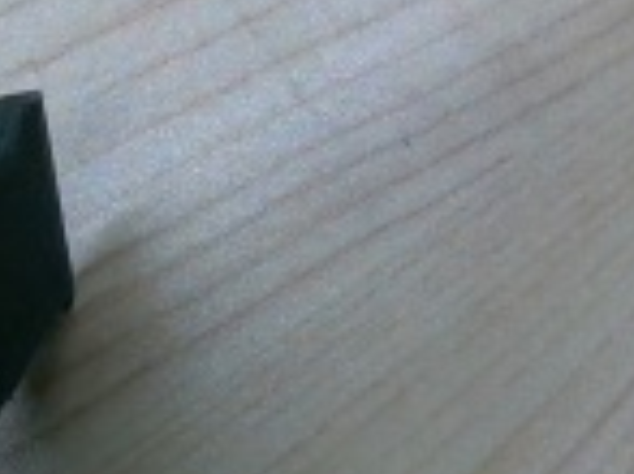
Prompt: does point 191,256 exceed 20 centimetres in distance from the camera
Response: no

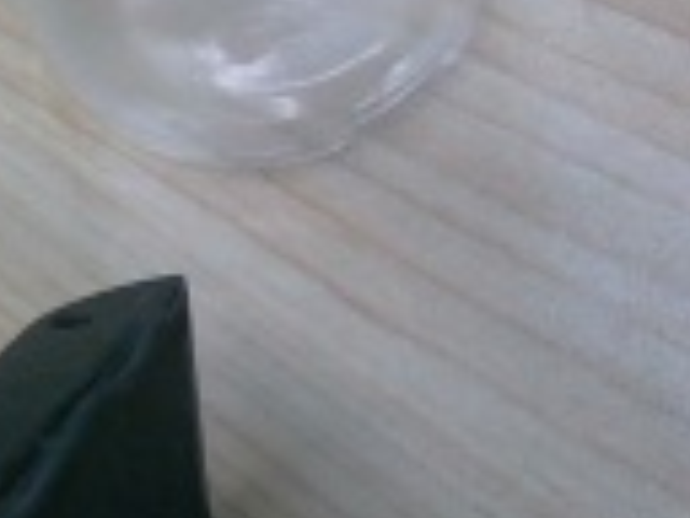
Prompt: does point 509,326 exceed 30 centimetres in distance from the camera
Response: no

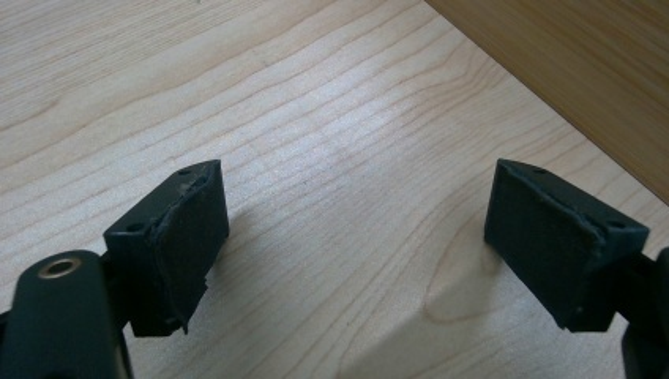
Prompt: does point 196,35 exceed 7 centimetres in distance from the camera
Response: yes

